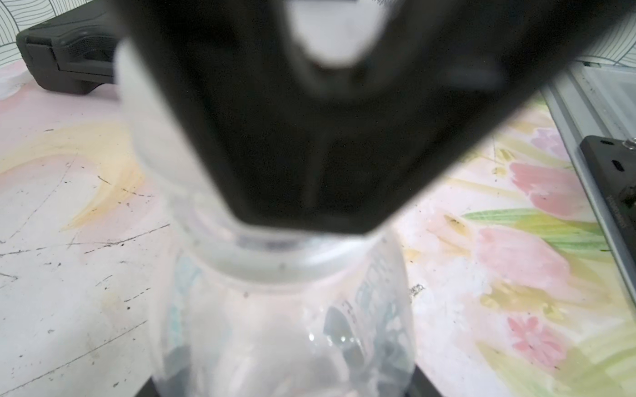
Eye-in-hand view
estimated depth of the point at x=82, y=238 ... 8.5 in
measured depth of the point at x=502, y=258 ... 9.4 in
the point at x=143, y=291 observed depth ... 7.6 in
distance from the point at x=100, y=157 to the point at x=578, y=75 ... 23.5 in
camera-nearest of the point at x=45, y=69 and the point at x=578, y=75 ... the point at x=45, y=69
farther item, the point at x=100, y=157 vs the point at x=632, y=133 ... the point at x=632, y=133
